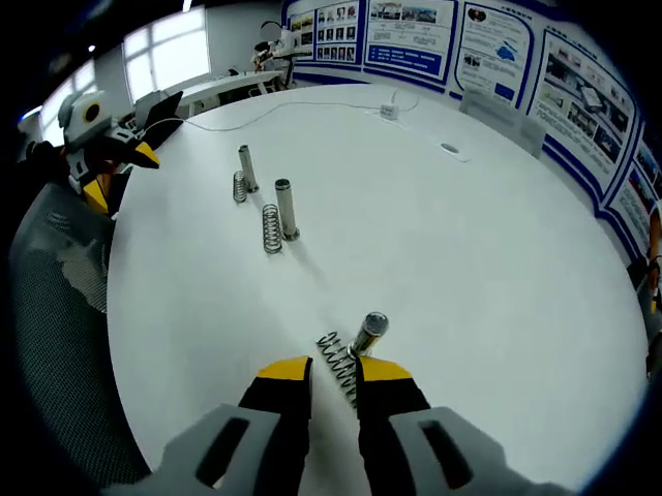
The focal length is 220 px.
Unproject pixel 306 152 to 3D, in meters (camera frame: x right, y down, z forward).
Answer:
(-0.043, -0.153, 0.298)

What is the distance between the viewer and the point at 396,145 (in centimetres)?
33.4

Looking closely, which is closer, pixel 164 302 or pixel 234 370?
pixel 234 370

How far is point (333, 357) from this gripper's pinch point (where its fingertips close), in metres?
0.012

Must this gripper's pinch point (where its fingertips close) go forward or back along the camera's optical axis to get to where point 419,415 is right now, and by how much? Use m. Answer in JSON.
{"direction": "back", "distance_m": 0.076}

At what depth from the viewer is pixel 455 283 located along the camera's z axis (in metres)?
0.171

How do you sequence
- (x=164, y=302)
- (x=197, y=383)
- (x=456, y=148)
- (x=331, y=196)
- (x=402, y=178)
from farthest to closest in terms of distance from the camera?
(x=456, y=148) > (x=402, y=178) > (x=331, y=196) > (x=164, y=302) > (x=197, y=383)

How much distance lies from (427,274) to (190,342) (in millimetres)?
202

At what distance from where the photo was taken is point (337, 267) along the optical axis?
178 millimetres

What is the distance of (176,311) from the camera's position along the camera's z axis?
0.468 feet

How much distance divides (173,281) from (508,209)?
437 mm

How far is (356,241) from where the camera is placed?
0.195m

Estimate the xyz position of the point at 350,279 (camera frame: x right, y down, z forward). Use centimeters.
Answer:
(1.2, 2.0, 17.1)

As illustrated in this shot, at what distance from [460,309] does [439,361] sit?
5.0cm

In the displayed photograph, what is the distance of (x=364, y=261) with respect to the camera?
18.2 cm

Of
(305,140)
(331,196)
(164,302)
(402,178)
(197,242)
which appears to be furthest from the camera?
(305,140)

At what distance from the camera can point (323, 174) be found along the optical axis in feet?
0.855

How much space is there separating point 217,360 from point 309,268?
10.3 centimetres

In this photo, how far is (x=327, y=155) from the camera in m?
0.293

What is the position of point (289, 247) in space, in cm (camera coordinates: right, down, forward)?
(-4.1, -0.6, 18.8)

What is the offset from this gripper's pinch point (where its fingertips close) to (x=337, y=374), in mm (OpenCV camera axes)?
(-2, 16, 1)

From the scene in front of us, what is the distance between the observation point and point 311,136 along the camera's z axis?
13.25 inches

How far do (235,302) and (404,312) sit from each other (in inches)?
5.14

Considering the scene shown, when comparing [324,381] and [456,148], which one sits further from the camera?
[456,148]

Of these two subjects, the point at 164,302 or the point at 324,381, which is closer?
the point at 324,381

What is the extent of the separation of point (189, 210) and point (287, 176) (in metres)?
0.130

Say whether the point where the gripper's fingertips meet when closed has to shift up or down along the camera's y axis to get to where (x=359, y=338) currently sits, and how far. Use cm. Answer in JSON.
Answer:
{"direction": "up", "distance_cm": 2.0}
